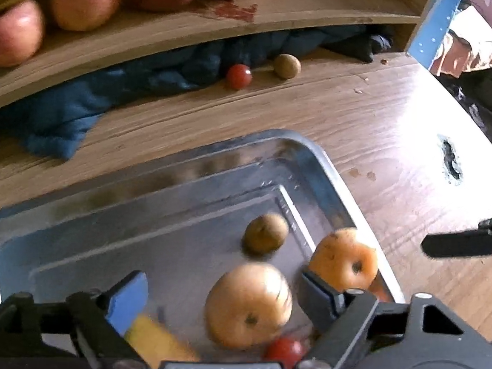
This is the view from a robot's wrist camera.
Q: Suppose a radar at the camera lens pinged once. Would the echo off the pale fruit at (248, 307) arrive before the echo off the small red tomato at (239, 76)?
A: Yes
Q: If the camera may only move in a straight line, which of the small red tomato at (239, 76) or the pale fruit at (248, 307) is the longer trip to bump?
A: The small red tomato
